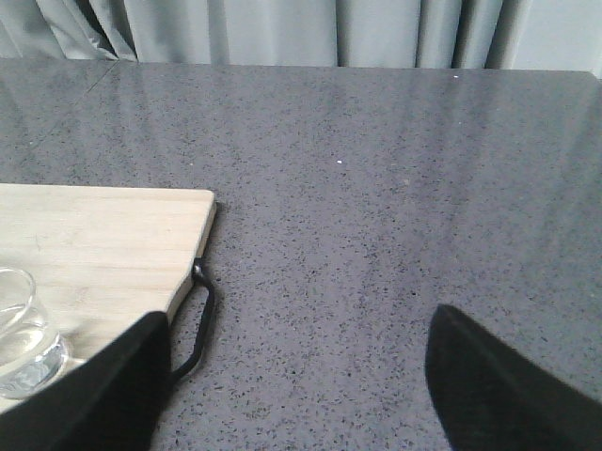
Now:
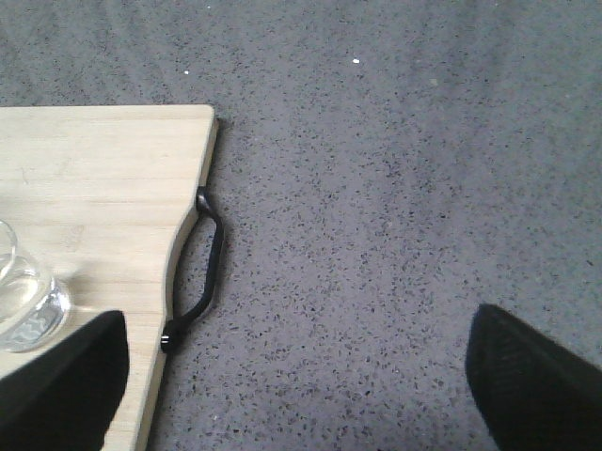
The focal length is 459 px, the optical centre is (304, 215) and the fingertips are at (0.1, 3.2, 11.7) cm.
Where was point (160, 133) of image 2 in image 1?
[164, 212]
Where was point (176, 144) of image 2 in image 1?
[178, 221]
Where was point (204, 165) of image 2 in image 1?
[202, 240]
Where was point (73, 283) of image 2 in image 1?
[73, 338]
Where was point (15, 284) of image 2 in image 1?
[21, 334]
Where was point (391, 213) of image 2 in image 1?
[368, 289]
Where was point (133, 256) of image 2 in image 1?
[130, 316]
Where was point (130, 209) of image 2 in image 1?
[131, 274]
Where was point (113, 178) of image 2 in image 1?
[118, 248]
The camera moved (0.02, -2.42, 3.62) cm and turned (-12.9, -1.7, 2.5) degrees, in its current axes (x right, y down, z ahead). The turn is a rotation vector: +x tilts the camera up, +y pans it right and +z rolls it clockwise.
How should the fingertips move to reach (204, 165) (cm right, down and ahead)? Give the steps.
Same point in image 1: (202, 240)
Lens distortion: small
With the camera's turn undone = (202, 240) rotated by (12.9, 1.7, -2.5) degrees = (214, 140)
Parallax in y = 140 - 165 = -25 px
Pixels from centre = 140 - 215 = -75 px
Depth = (focal length * move down - pixels from centre * move ahead) / parallax = (459 * (-2.42) - (-75) * 3.62) / (-25) = (-1110.78 - (-271.5)) / (-25) = -839.28 / (-25) = 33.6 cm
Right of the camera = (x - centre x) * depth / focal length = (204 - 304) * 33.6 / 459 = -7.3 cm
Down from the camera = (y - centre y) * depth / focal length = (165 - 215) * 33.6 / 459 = -3.7 cm
From the fingertips = (right, down, depth) - fingertips = (-7.3, -3.7, 33.6) - (0.1, 3.2, 11.7) = (-7.4, -6.9, 21.9) cm
Between the fingers? no
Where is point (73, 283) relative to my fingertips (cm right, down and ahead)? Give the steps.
Same point in image 1: (73, 338)
Lens distortion: small
With the camera's turn undone = (73, 338) rotated by (12.9, 1.7, -2.5) degrees = (101, 240)
Parallax in y = 240 - 283 = -43 px
Pixels from centre = 240 - 215 = 25 px
Depth = (focal length * move down - pixels from centre * move ahead) / parallax = (459 * (-2.42) - 25 * 3.62) / (-43) = (-1110.78 - 90.5) / (-43) = -1201.28 / (-43) = 27.9 cm
Right of the camera = (x - centre x) * depth / focal length = (73 - 304) * 27.9 / 459 = -14.0 cm
Down from the camera = (y - centre y) * depth / focal length = (283 - 215) * 27.9 / 459 = 4.1 cm
From the fingertips = (right, down, depth) - fingertips = (-14.0, 4.1, 27.9) - (0.1, 3.2, 11.7) = (-14.1, 0.9, 16.2) cm
Between the fingers? no
